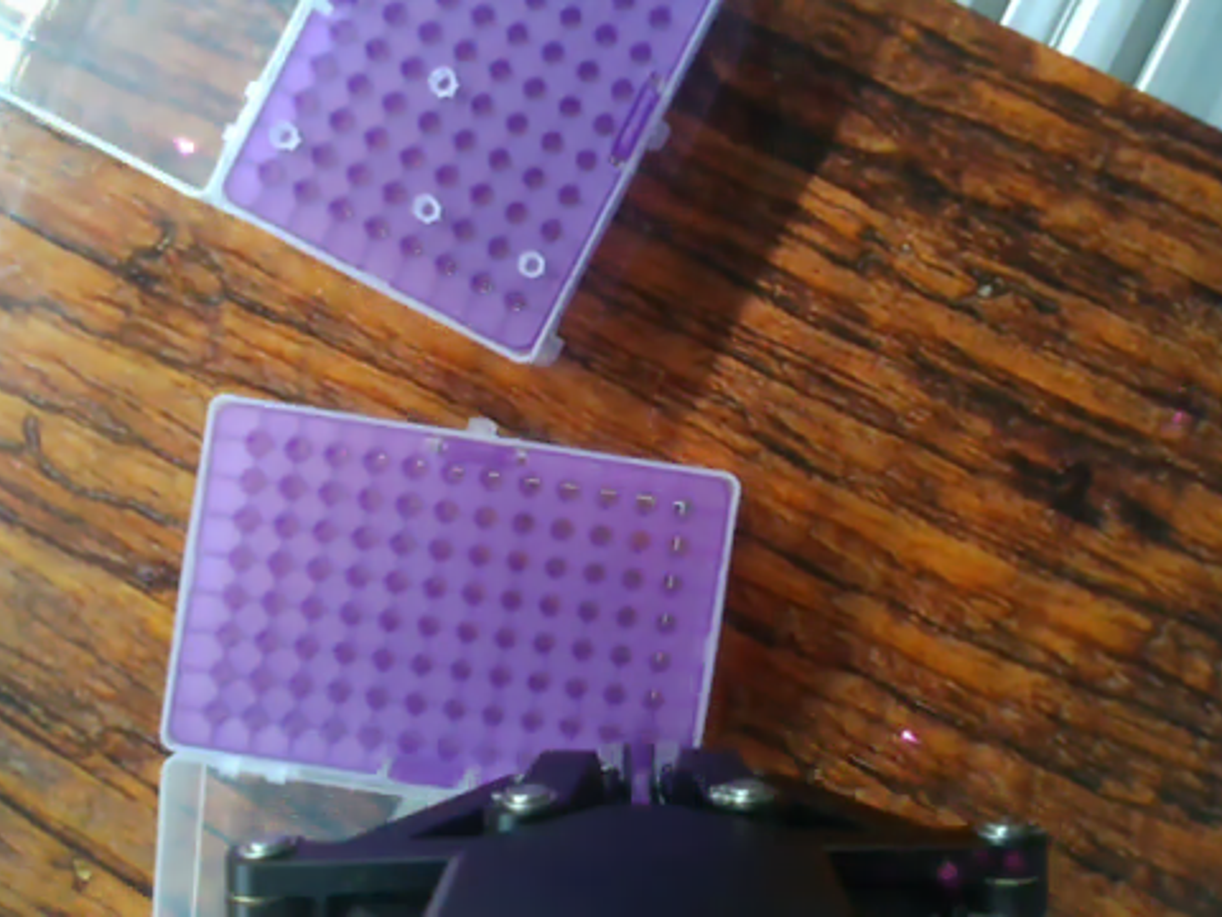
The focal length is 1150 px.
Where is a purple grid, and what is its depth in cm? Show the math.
Location: (456, 584)
Edges: (189, 571), (707, 650)
Size in the image = sqrt((707 - 189)^2 + (650 - 571)^2) = 524 px
Actual size: about 12.3 cm
Depth = focal length * actual size / size in the image = 1150 * 12.3 / 524 = 27.0 cm
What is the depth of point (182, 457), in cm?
30.8
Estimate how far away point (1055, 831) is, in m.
0.306
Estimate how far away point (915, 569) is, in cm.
30.6
